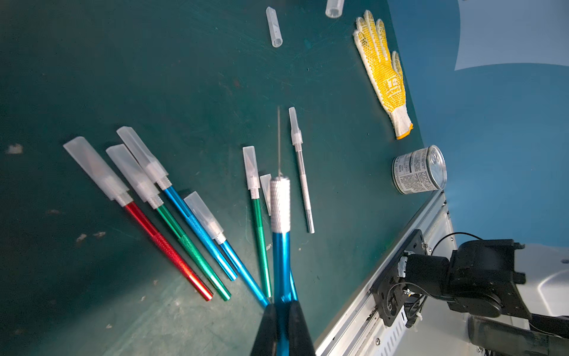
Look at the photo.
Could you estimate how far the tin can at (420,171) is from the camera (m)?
0.340 m

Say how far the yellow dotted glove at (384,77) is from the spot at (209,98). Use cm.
34.4 cm

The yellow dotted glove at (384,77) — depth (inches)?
14.7 in

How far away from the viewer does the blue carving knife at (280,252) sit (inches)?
3.3 in

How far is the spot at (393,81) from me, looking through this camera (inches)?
15.2 in

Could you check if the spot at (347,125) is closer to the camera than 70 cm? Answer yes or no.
yes

